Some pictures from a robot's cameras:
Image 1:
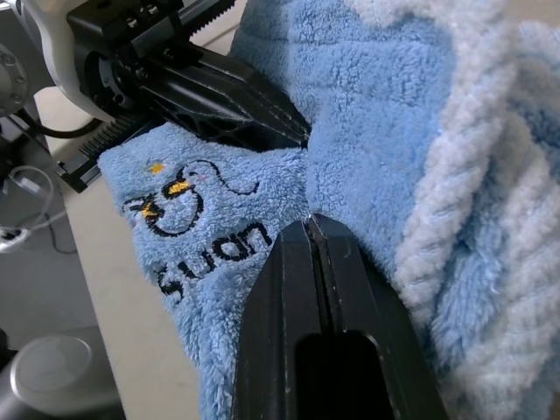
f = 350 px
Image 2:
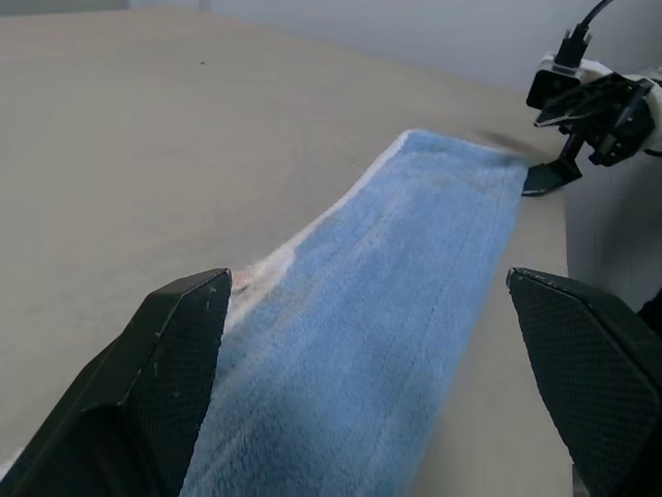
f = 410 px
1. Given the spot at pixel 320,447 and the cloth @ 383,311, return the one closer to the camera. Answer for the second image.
The spot at pixel 320,447.
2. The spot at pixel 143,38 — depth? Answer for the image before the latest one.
Approximately 124 millimeters.
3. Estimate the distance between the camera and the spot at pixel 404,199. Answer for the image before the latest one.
Approximately 69 millimeters.
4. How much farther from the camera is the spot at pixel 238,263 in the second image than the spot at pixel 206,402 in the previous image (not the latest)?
145 millimeters.
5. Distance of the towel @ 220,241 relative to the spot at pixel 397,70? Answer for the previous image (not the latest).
Approximately 65 millimeters.
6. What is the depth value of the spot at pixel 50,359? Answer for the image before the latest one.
Approximately 300 millimeters.
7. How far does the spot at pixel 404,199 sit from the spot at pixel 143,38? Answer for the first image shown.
Approximately 110 millimeters.
